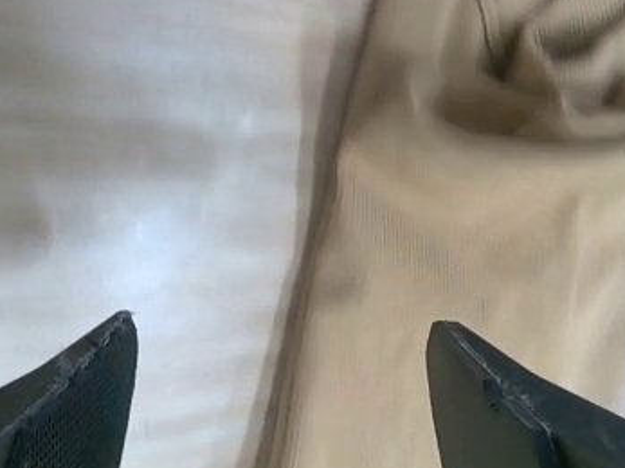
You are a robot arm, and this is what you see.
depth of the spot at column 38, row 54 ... 5.8 inches
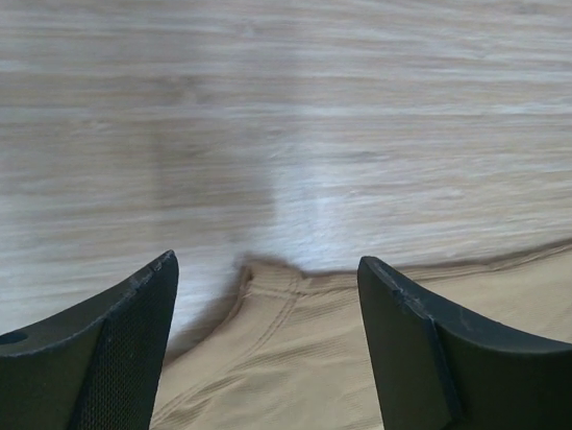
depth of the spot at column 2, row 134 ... 5.9 inches
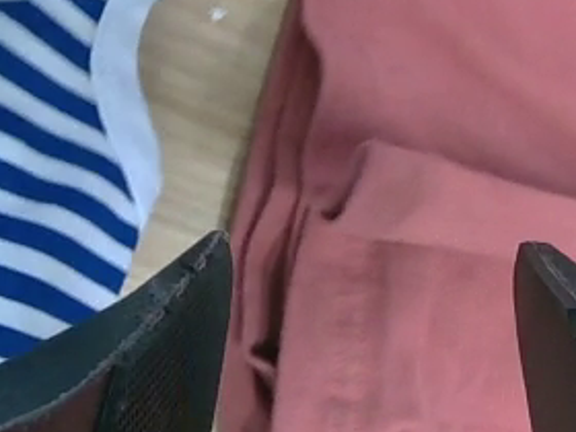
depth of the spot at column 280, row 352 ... 8.7 inches
